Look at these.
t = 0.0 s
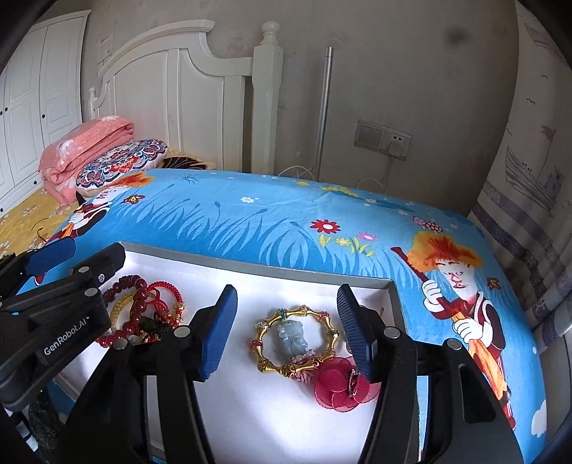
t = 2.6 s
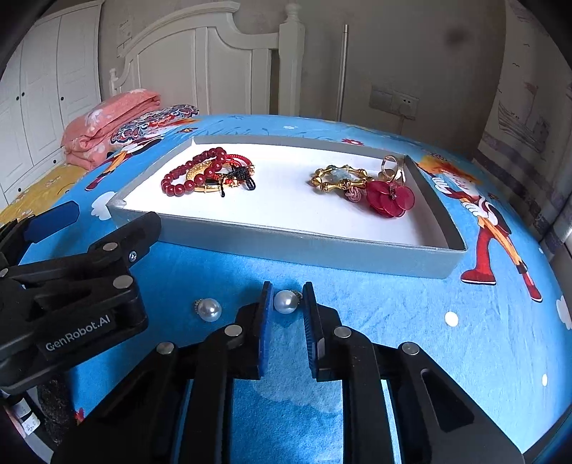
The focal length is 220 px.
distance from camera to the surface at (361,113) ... 694 mm
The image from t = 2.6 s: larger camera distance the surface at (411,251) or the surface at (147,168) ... the surface at (147,168)
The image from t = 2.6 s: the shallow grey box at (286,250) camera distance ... 142 mm
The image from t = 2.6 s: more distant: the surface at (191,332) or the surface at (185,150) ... the surface at (185,150)
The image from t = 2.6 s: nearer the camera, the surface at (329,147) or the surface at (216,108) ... the surface at (329,147)
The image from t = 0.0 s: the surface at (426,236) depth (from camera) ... 308 mm
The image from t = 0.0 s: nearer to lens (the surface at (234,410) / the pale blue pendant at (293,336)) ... the surface at (234,410)
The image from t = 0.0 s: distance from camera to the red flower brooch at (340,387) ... 118 mm
